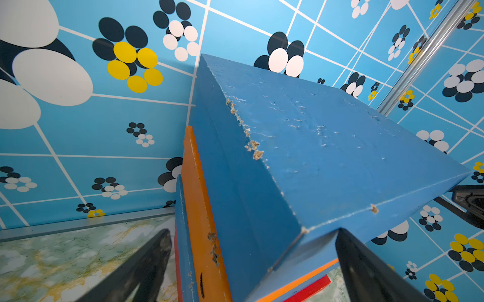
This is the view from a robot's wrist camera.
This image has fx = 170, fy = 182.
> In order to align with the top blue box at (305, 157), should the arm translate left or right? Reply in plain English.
The lateral correction needed for the top blue box at (305, 157) is to the right.
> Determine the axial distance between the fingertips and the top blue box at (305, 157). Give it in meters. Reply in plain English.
Along the gripper's pointing direction, the top blue box at (305, 157) lies ahead of the fingertips by 0.04 meters.
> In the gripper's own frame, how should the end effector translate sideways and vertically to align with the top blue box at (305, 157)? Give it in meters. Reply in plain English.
In the tool frame, pointing the fingers straight at the top blue box at (305, 157) calls for a shift of 0.04 meters right and 0.02 meters up.
